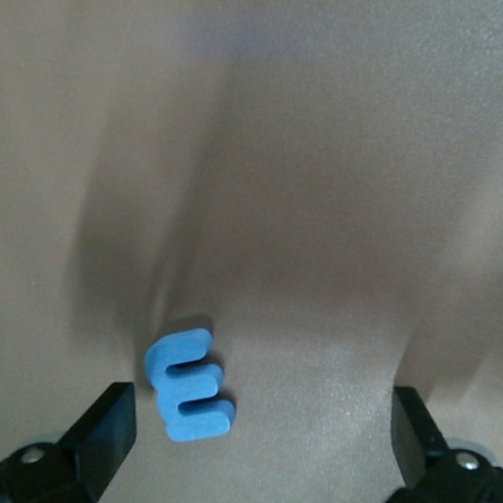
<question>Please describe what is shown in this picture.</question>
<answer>A blue, rounded, letter-like piece lies on a plain greyish-beige surface marked by soft shadows, with two black gripper fingers visible at the lower edge.</answer>
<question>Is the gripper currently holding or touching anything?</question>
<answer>No, the gripper's jaws are open and nothing is held between them.</answer>
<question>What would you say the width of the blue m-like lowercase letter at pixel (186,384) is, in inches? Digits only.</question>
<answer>0.9</answer>
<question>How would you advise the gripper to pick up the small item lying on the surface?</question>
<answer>It should centre its open jaws over the item, lower them to the surface, and close them gently on opposite sides of it.</answer>
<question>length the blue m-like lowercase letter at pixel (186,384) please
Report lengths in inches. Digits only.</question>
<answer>1.5</answer>
